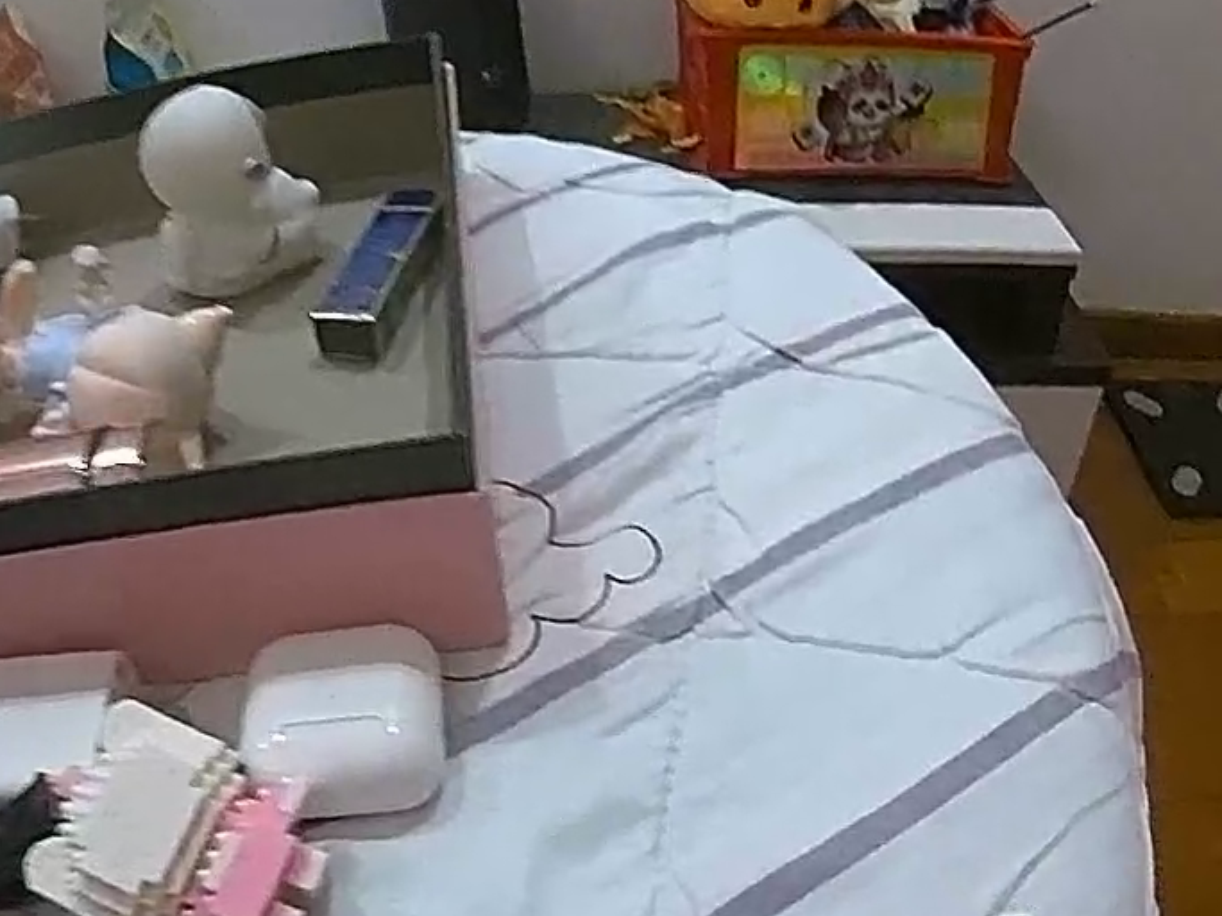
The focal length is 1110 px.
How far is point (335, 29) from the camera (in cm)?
108.5
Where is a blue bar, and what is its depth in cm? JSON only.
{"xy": [383, 269], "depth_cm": 32.3}
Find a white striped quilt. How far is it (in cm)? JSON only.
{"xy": [678, 913], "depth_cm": 20.0}
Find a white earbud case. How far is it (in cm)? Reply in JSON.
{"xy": [347, 725], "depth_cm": 21.9}
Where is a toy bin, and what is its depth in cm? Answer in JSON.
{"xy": [848, 99], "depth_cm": 89.8}
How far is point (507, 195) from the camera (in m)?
0.379
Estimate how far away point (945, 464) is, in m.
0.266
